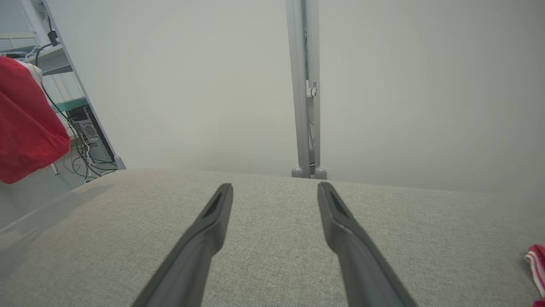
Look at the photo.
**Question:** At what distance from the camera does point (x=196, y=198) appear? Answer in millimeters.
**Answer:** approx. 376 mm

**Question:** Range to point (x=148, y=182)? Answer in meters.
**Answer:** approx. 0.476 m

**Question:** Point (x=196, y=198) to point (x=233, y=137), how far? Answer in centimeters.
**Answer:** approx. 40.8 cm

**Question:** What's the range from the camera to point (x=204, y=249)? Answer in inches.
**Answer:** approx. 2.9 in

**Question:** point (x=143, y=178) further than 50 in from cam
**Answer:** no

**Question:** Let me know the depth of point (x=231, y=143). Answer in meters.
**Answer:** approx. 0.761 m

